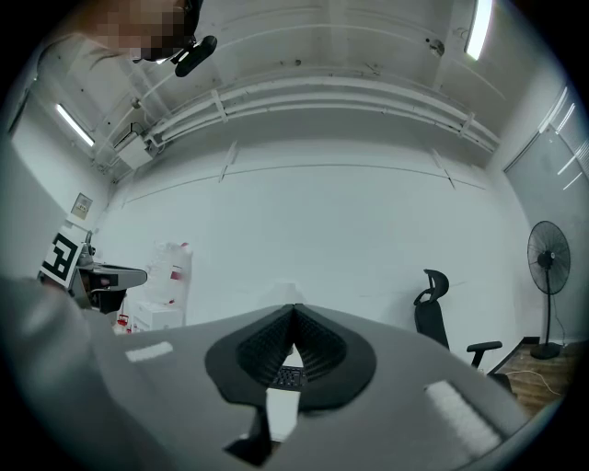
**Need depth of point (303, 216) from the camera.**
102.4 cm

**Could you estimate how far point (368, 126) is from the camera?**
147.4 cm

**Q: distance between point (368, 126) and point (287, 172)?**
141.9 cm

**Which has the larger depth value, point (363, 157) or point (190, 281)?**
Point (363, 157)

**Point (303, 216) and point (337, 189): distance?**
37.4 cm

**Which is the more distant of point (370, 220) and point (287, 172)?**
Point (287, 172)

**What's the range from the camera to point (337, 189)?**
108.6 cm

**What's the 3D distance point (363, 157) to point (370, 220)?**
72.8 cm

